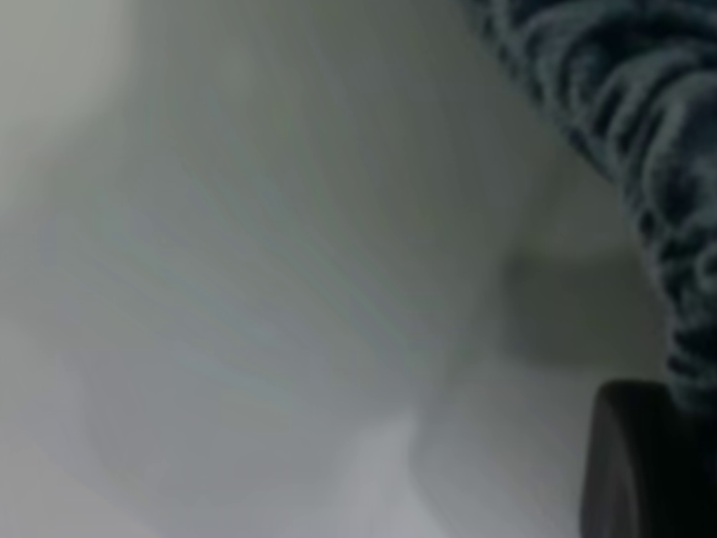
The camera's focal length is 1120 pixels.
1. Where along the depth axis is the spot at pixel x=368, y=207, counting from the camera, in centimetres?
Somewhere near 20.4 cm.
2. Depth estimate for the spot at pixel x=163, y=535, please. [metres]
I'd estimate 0.218 m.
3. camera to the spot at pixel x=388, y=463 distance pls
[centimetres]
The spot at pixel x=388, y=463 sits about 22.2 cm away.
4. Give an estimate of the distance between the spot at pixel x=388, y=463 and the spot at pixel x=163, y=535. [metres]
About 0.046 m.
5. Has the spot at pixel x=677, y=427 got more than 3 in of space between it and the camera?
yep
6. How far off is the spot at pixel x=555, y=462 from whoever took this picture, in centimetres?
The camera is 22.6 cm from the spot at pixel x=555, y=462.
